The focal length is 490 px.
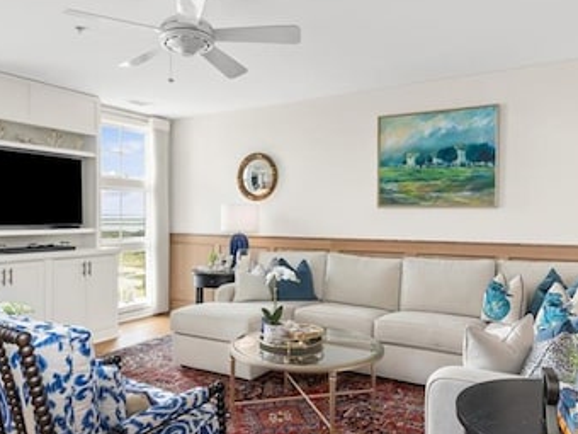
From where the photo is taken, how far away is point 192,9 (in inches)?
101

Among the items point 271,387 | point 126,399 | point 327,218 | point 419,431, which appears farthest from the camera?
point 327,218

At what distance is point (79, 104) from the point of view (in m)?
4.99

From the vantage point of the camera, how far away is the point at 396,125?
4756 mm

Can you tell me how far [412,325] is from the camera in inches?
143

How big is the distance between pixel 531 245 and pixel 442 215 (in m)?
0.79

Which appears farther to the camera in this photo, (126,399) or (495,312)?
(495,312)

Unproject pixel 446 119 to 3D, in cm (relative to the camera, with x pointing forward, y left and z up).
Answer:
(451, -143, 88)

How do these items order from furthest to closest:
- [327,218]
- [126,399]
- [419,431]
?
[327,218]
[419,431]
[126,399]

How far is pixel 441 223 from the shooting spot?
461cm

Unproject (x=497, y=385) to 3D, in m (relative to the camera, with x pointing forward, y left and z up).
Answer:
(1.73, -0.74, -0.60)

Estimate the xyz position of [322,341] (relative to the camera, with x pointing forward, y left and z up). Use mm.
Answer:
(3101, -211, -789)

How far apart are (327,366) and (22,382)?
1.64 meters

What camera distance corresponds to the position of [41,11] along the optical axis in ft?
9.98

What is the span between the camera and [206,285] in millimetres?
5227

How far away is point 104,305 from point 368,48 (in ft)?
11.7

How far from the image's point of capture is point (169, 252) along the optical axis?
638cm

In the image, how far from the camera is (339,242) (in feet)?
16.9

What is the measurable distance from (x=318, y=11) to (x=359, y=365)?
83.3 inches

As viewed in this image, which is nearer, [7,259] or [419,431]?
[419,431]

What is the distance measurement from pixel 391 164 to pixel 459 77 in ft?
3.20

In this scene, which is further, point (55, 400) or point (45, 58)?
point (45, 58)

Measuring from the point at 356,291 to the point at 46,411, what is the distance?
3336mm
